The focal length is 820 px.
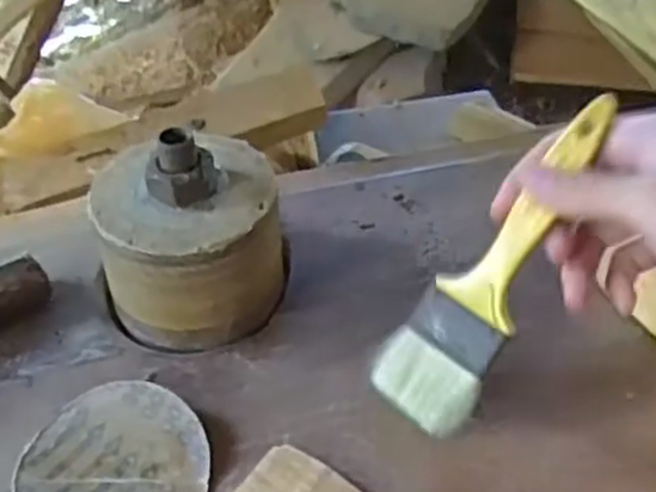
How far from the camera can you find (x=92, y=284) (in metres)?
0.493

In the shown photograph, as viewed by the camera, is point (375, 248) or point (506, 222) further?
point (375, 248)

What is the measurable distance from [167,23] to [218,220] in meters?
2.096

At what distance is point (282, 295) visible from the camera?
0.480 meters

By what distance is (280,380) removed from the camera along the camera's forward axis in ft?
1.449

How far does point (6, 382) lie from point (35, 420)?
1.37 inches

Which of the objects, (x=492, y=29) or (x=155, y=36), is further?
(x=155, y=36)

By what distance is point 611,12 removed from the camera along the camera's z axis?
677 mm

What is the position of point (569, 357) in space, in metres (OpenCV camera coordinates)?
(0.131, 0.061, 0.450)

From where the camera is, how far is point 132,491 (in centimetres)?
39.4

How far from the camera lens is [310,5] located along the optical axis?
172.1 centimetres

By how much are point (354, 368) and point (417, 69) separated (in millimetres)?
1329

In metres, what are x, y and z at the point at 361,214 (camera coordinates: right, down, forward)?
(0.022, -0.020, 0.533)

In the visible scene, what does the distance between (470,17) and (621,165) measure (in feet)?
4.598

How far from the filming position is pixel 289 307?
1.562 ft

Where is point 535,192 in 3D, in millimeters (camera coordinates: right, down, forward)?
(97, -25, 386)

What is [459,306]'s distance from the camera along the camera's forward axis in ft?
1.351

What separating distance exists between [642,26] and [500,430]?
1.270 feet

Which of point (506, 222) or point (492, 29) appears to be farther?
point (492, 29)

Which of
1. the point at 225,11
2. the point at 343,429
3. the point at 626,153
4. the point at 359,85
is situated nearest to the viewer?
the point at 626,153

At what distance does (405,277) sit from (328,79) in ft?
3.937

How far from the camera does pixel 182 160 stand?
1.399ft

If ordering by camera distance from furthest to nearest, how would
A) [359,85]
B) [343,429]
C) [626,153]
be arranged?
[359,85] > [343,429] > [626,153]
